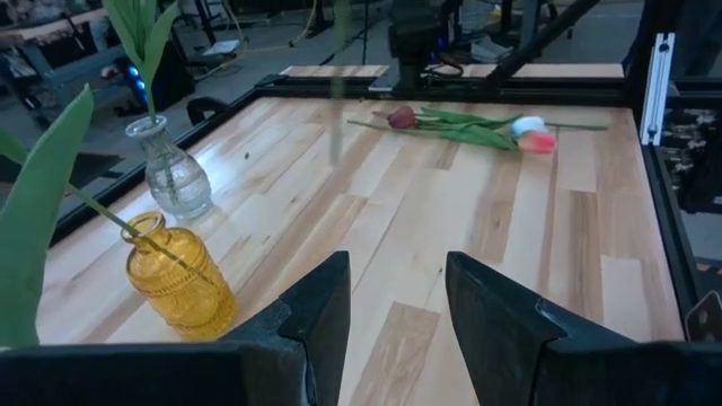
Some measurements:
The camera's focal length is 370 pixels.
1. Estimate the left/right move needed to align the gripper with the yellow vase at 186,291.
About 16.4 cm to the left, I think.
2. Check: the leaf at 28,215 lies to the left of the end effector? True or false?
true
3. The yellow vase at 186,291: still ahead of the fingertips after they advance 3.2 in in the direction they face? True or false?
true
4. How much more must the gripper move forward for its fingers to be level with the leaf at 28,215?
About 1.7 cm along the axis.
